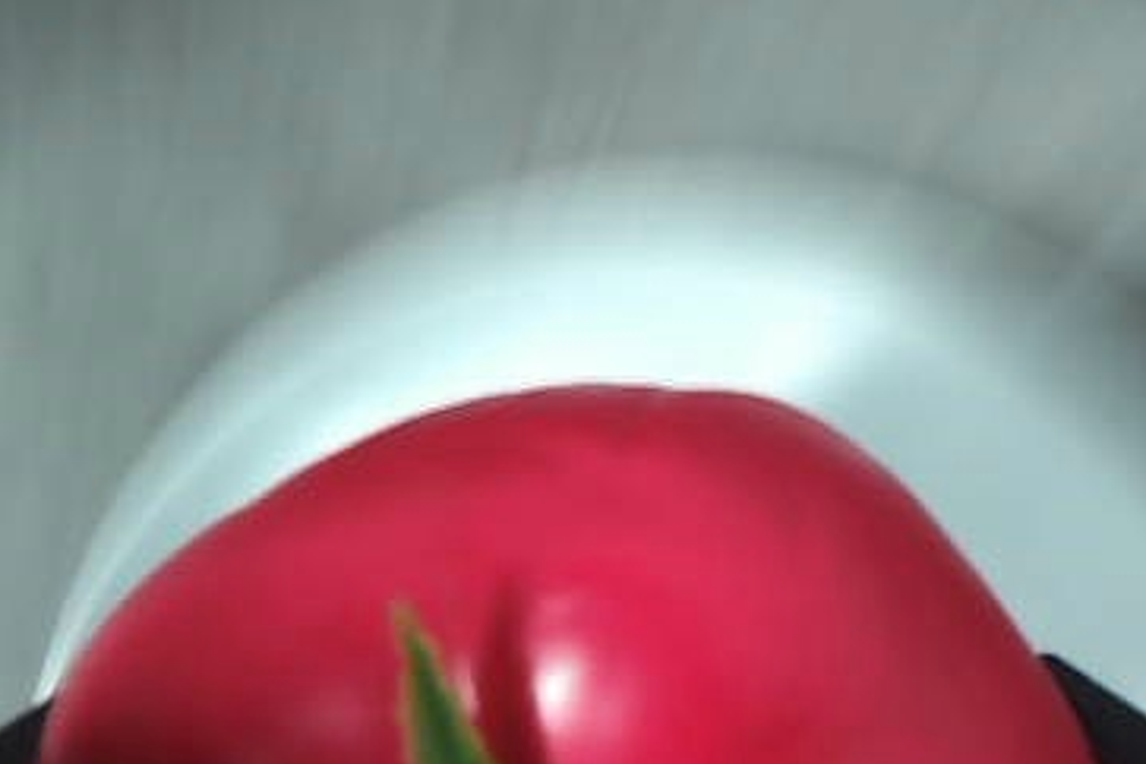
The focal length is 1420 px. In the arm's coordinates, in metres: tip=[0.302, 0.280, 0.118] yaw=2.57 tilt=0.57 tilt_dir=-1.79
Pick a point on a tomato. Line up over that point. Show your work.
Tomato: at (746, 686)
Going straight down, the gripper lands at: (582, 710)
Gap right in the picture ≈ 0.018 m
Gap up in the picture ≈ 0.004 m
Picture right, in the arm's axes = (cos(yaw), sin(yaw)) = (cos(2.57), sin(2.57)) = (-0.841, 0.541)
Picture up, in the arm's axes = (-sin(yaw), cos(yaw)) = (-0.541, -0.841)
Move = gap right · picture right + gap up · picture up = 0.018 · (-0.841, 0.541) + 0.004 · (-0.541, -0.841) = (-0.017, 0.006) m
Goal = tip + move = (0.302, 0.280) + (-0.017, 0.006) = (0.285, 0.286) m
Length of the move = √((-0.017)² + 0.006²) = 0.018 m
Lined up to begin with (within 0.02 m)? 0.018 < 0.02, so yes
